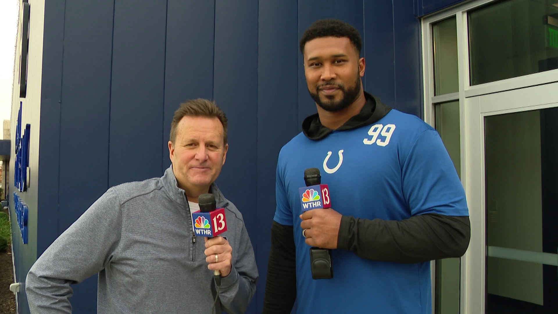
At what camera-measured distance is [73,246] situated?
4.41 feet

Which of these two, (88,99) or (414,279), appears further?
(88,99)

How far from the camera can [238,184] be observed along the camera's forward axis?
109 inches

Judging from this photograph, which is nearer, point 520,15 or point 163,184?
point 163,184

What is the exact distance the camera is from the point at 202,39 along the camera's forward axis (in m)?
2.68

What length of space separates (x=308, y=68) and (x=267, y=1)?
1579 millimetres

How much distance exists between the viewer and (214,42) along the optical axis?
273 centimetres

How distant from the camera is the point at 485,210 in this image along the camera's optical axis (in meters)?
3.19

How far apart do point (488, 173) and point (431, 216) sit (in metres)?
2.22

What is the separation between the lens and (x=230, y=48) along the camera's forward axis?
2791 mm

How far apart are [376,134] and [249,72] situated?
1.58 metres

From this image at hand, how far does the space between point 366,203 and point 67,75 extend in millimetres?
1813

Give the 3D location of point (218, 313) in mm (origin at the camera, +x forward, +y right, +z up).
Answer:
(1537, -236, -612)

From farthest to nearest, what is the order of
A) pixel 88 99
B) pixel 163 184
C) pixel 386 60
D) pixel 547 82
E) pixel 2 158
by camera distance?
pixel 2 158 > pixel 386 60 > pixel 547 82 > pixel 88 99 > pixel 163 184

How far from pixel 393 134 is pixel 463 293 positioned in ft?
7.98

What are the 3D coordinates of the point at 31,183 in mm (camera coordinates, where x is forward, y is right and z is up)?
(2723, -1716, -180)

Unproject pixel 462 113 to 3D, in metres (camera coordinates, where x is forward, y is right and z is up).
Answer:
(3.37, 1.57, 0.37)

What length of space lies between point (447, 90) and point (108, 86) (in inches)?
114

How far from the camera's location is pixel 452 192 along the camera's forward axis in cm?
134

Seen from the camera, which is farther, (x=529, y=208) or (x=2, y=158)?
(x=2, y=158)

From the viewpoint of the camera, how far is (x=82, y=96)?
2.27 m

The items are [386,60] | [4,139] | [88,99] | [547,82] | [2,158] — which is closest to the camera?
[88,99]

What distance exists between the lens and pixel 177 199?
151 centimetres
